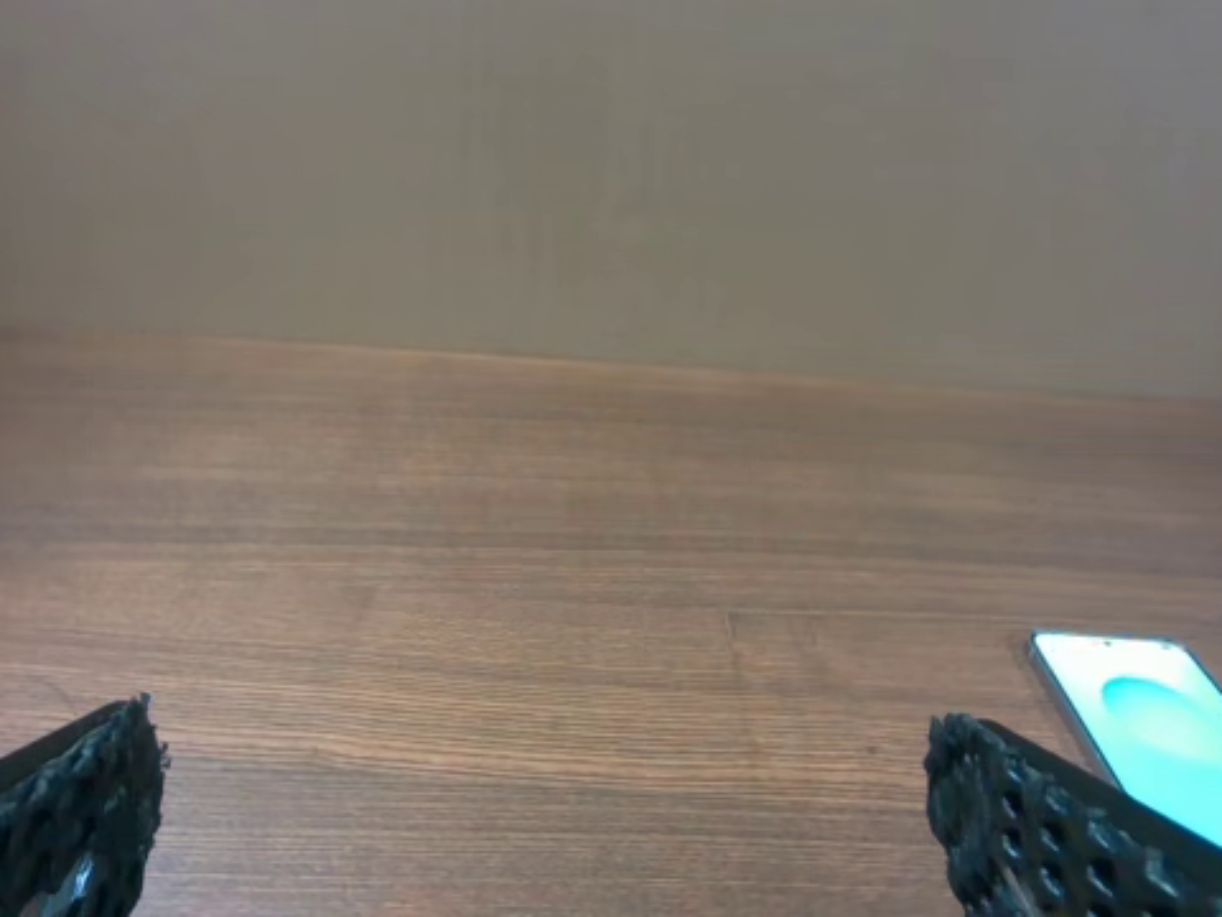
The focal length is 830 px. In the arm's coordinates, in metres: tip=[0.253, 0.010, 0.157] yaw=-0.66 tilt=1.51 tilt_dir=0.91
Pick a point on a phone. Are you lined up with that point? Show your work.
Phone: pixel (1187, 760)
Going straight down, the gripper lands: below the image
Gap right in the image ≈ 0.248 m
Gap up in the image ≈ 0.151 m
Image right, in the arm's axes = (cos(yaw), sin(yaw)) = (cos(-0.66), sin(-0.66)) = (0.790, -0.613)
Image up, in the arm's axes = (-sin(yaw), cos(yaw)) = (0.613, 0.790)
Move = gap right · image right + gap up · image up = 0.248 · (0.790, -0.613) + 0.151 · (0.613, 0.790) = (0.288, -0.033) m
Goal = tip + move = (0.253, 0.010) + (0.288, -0.033) = (0.541, -0.023) m
Length of the move = √(0.288² + (-0.033)²) = 0.290 m
Lined up (within 0.02 m)? 0.290 ≥ 0.02, so no
